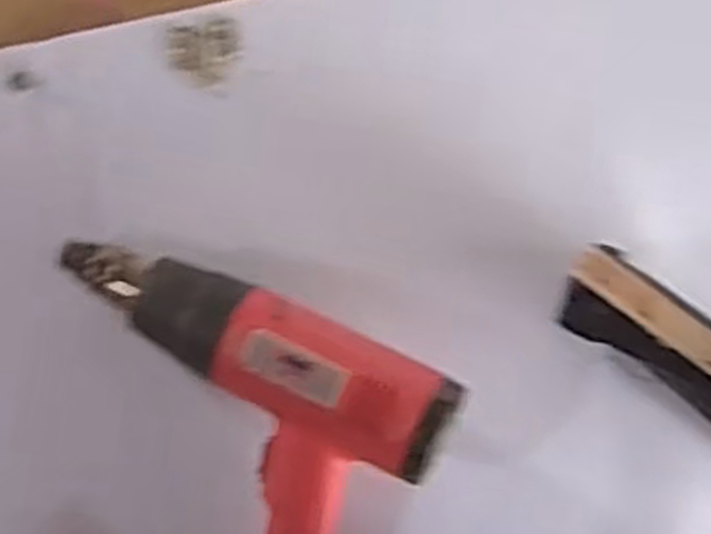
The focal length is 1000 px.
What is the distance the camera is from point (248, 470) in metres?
0.615

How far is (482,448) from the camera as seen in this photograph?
0.653 meters

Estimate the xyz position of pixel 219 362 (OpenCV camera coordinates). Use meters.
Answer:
(-0.084, 0.060, 0.601)

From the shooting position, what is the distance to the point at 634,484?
64.3cm

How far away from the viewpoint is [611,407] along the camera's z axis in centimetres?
65.2

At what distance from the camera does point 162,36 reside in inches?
28.66

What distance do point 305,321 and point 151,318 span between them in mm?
101

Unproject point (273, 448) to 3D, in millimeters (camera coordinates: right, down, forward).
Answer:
(-53, 115, 612)

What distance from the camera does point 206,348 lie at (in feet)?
2.005

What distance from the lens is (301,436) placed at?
0.605m

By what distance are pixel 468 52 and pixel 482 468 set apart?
0.281 m

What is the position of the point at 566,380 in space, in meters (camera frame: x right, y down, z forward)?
(0.137, 0.077, 0.656)

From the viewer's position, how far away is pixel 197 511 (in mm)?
628

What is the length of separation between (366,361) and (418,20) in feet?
0.844

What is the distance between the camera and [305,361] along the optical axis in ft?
1.904

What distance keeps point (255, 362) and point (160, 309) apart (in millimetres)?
79
